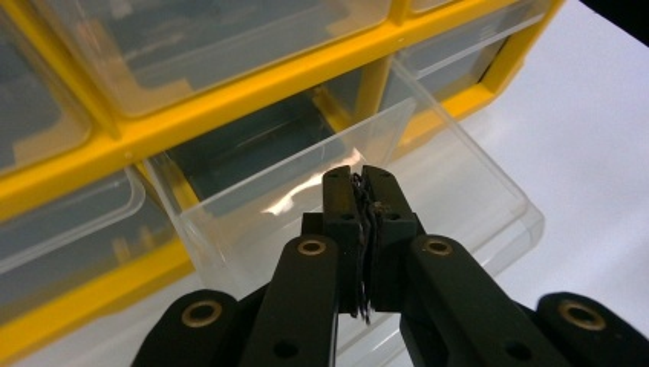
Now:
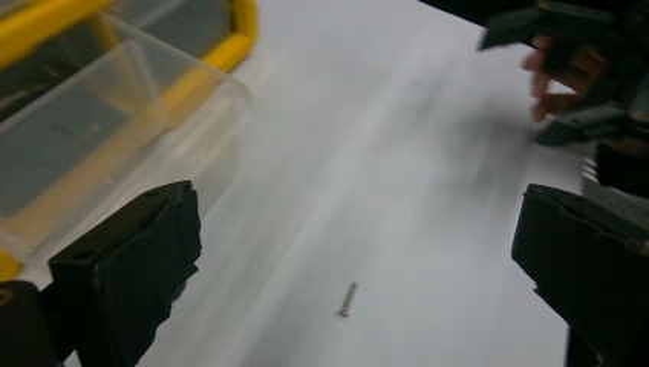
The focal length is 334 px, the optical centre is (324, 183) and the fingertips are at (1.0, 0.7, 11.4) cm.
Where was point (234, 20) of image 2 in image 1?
[486, 72]
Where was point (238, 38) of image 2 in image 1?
[480, 92]
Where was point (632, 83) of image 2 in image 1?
out of view
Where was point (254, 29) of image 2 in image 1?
[502, 88]
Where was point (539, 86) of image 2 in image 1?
out of view
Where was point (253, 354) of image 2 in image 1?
out of view
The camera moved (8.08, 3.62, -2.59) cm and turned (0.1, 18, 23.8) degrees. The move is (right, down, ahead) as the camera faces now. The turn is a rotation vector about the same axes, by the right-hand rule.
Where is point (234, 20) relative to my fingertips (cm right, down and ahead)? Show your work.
Match in image 1: (486, 72)
Lens distortion: small
With the camera's turn undone = (486, 72) rotated by (-0.1, -18, -23.8) degrees = (321, 49)
Parallax in x = 321 - 234 = 87 px
Pixels from centre = 321 - 324 = -3 px
Depth = (focal length * move right - pixels from centre * move ahead) / parallax = (334 * 8.08 - (-3) * (-2.59)) / 87 = (2698.72 - 7.77) / 87 = 2690.95 / 87 = 30.9 cm
Right of the camera ~ -8.4 cm
Down from the camera ~ -15.3 cm
Offset = (right, down, depth) - fingertips = (-8.4, -15.3, 30.9) - (1.0, 0.7, 11.4) = (-9.4, -16.0, 19.5) cm
If I closed now, would that point be between the fingertips? no
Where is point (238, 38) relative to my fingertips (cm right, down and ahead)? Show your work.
Match in image 1: (480, 92)
Lens distortion: small
With the camera's turn undone = (480, 92) rotated by (-0.1, -18, -23.8) degrees = (323, 68)
Parallax in x = 323 - 238 = 85 px
Pixels from centre = 323 - 324 = -1 px
Depth = (focal length * move right - pixels from centre * move ahead) / parallax = (334 * 8.08 - (-1) * (-2.59)) / 85 = (2698.72 - 2.59) / 85 = 2696.13 / 85 = 31.7 cm
Right of the camera = (x - centre x) * depth / focal length = (238 - 324) * 31.7 / 334 = -8.2 cm
Down from the camera = (y - centre y) * depth / focal length = (38 - 183) * 31.7 / 334 = -13.8 cm
Offset = (right, down, depth) - fingertips = (-8.2, -13.8, 31.7) - (1.0, 0.7, 11.4) = (-9.2, -14.5, 20.3) cm
If I closed now, would that point be between the fingertips? no
